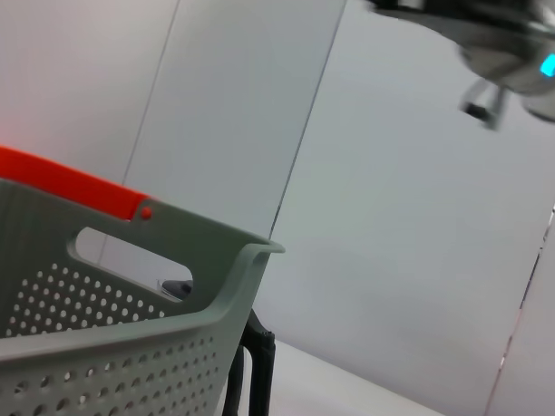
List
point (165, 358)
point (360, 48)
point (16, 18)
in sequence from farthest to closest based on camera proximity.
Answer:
point (360, 48)
point (16, 18)
point (165, 358)

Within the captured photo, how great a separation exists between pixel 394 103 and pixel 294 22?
197mm

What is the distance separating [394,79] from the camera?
848mm

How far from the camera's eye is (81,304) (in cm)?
41.1

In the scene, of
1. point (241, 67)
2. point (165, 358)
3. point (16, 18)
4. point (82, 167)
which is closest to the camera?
point (165, 358)

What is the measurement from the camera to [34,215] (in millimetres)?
425

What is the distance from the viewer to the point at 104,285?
0.407 meters

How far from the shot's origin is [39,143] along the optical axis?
46.2 centimetres

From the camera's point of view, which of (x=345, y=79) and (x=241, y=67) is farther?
(x=345, y=79)

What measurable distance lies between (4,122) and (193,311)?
0.211m

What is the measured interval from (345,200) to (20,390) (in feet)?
2.351

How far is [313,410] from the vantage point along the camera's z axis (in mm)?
638

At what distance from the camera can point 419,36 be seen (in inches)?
33.08

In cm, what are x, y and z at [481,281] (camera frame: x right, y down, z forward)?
(28.7, 10.4, 78.6)

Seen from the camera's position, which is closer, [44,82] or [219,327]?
[219,327]

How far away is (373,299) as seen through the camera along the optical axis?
0.839 m

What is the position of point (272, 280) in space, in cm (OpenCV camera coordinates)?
(-0.8, 11.8, 89.9)

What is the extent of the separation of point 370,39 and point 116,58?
47.6 centimetres

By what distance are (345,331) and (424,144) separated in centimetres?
30.8

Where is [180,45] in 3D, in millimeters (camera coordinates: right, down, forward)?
(-101, -170, 583)

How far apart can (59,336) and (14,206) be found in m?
0.279

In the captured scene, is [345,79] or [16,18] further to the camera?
[345,79]

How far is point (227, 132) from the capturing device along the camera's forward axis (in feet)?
2.343
